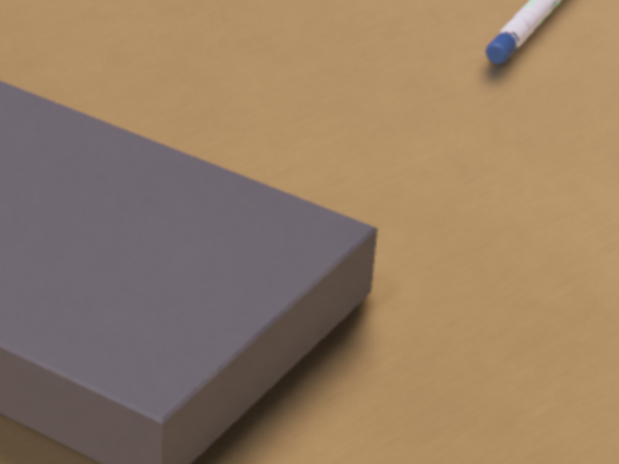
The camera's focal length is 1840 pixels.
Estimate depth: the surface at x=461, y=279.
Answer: 54.6 cm
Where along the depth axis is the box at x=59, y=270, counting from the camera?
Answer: 49.5 cm
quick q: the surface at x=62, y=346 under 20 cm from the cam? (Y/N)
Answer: N
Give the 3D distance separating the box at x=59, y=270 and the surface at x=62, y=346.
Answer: 3.3 cm
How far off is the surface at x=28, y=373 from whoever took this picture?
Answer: 46.6 cm
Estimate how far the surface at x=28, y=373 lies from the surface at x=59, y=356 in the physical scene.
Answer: 0.9 cm
